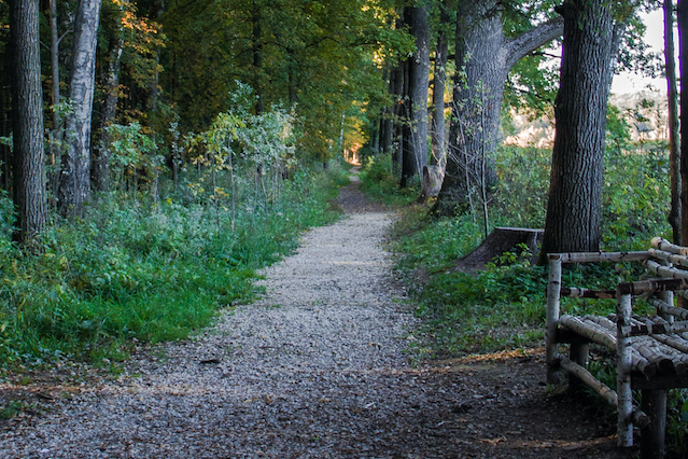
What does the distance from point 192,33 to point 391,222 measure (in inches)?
258

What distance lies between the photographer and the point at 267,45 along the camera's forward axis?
1949cm

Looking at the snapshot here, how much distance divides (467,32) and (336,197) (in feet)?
52.1

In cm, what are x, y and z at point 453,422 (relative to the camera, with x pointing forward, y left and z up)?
(560, -68, -122)

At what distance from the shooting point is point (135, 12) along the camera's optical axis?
59.2 ft

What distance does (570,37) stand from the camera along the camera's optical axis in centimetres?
895

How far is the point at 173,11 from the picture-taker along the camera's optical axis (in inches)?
771

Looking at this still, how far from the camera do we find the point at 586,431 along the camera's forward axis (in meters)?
5.26

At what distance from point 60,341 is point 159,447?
260cm

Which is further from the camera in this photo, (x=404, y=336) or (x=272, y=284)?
(x=272, y=284)

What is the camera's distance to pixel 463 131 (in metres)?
14.0

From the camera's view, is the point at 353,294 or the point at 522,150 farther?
the point at 522,150

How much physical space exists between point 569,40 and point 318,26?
12308 millimetres

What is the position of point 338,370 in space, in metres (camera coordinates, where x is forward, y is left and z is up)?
(7.00, 0.07, -1.13)

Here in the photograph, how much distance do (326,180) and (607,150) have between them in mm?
21423

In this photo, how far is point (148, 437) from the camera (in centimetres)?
524

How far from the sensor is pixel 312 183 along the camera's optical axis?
26363 mm

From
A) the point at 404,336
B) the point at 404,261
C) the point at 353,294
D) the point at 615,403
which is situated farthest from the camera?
the point at 404,261

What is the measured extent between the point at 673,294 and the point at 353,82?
21.2 metres

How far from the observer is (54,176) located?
39.6ft

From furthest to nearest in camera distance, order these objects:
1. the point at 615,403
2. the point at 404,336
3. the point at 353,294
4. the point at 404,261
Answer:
the point at 404,261
the point at 353,294
the point at 404,336
the point at 615,403

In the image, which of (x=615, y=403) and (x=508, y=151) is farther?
(x=508, y=151)

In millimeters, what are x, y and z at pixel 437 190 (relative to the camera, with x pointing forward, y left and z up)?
(20527, -2184, 997)
